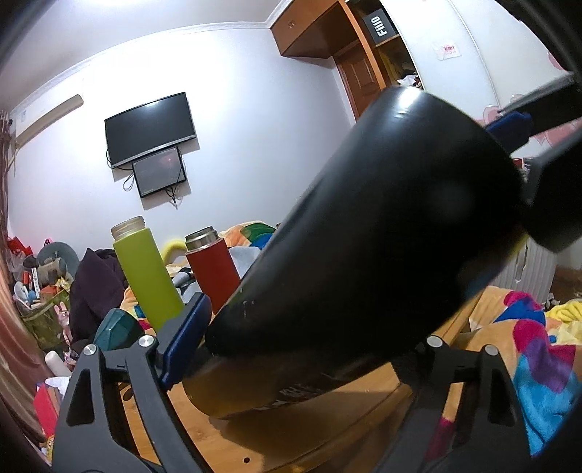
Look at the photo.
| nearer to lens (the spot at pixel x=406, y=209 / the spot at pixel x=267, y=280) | the spot at pixel x=406, y=209 |
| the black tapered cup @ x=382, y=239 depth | 4.3 centimeters |
